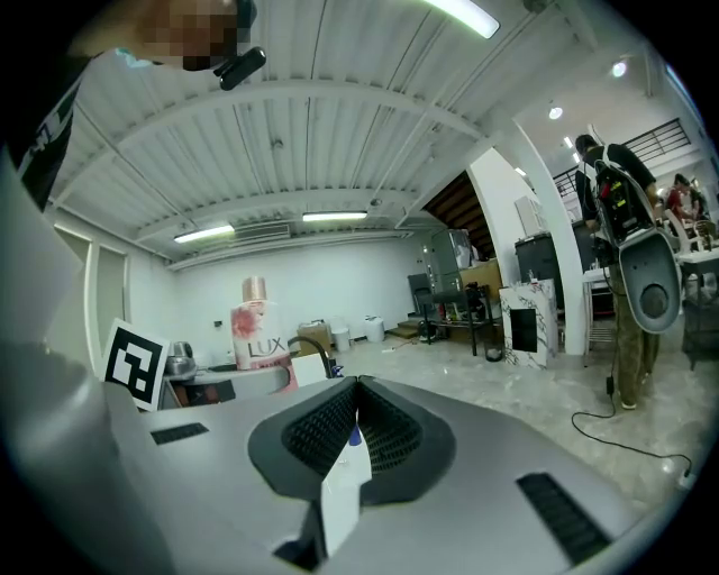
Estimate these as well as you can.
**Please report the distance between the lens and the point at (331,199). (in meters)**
Around 2.563 meters

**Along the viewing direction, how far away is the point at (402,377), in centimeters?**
Around 182.4 centimeters

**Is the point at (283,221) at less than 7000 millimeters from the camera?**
Yes

